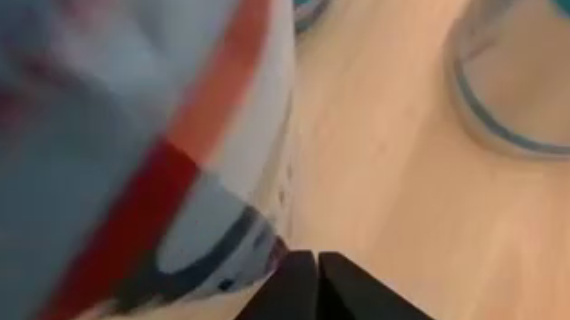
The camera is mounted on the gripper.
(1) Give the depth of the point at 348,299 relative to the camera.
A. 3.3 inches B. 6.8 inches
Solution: A.
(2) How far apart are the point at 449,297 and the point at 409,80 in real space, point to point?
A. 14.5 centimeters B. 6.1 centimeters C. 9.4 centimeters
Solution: B.
